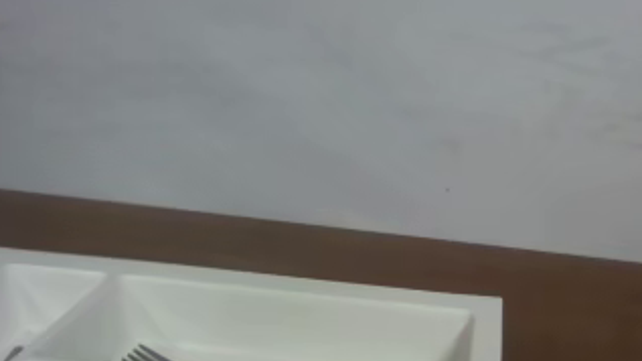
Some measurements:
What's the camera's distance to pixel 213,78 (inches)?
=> 25.9 inches.
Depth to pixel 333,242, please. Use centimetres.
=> 62.9 centimetres.
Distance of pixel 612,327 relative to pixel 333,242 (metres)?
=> 0.268 metres.
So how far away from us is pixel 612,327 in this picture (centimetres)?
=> 47.4 centimetres.
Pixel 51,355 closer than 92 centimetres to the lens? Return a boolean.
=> True
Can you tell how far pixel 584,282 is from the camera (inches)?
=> 21.4 inches.
